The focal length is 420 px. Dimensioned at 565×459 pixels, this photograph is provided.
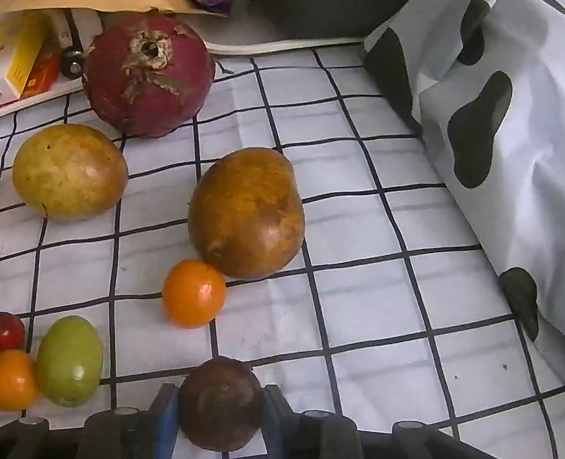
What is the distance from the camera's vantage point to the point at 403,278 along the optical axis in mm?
191

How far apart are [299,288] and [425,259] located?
0.062 metres

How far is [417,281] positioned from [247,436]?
0.349 ft

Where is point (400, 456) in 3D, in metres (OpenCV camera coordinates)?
(0.025, 0.044, 0.076)

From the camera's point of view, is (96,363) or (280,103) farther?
(280,103)

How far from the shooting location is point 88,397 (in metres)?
0.153

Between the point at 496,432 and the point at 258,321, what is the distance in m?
0.114

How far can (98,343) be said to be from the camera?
0.161 m

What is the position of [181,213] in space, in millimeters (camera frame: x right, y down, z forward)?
(-51, -9, 217)

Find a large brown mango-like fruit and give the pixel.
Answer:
[246, 212]

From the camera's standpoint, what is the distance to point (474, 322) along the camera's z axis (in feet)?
0.582

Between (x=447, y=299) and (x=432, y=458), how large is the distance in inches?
4.69

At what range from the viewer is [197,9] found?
0.968 ft

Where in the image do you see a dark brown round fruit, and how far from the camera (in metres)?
(221, 403), 0.122 metres

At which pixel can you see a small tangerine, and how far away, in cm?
(194, 293), 17.0 cm

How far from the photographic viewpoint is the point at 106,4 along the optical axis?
257 millimetres

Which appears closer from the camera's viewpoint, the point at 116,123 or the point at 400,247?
the point at 400,247

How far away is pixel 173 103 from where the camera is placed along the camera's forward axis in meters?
0.224

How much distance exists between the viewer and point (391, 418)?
0.154 m

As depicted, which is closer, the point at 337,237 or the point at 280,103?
the point at 337,237
